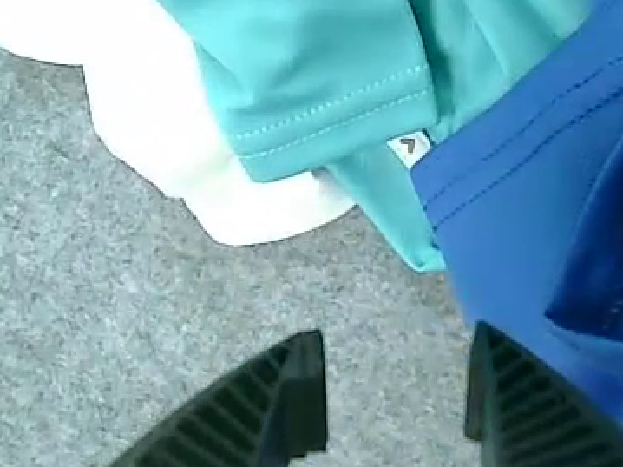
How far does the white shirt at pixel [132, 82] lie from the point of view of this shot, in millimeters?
Roughly 223 mm from the viewpoint.
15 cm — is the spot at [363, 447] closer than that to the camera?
nope
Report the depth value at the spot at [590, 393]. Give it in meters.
About 0.194 m from the camera.
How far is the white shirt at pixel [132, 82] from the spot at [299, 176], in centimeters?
The distance is about 5.3 cm.
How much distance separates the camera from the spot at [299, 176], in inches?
Roughly 8.9 in.
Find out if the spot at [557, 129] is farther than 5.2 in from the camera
yep
